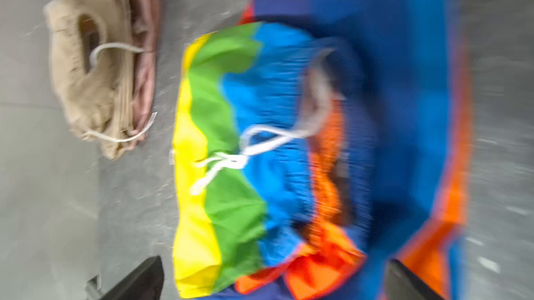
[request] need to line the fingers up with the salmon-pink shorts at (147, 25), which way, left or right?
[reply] left
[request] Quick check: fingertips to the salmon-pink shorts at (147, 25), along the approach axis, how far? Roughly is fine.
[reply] 36 centimetres
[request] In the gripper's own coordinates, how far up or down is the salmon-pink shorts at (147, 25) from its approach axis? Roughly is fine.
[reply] up by 8 centimetres
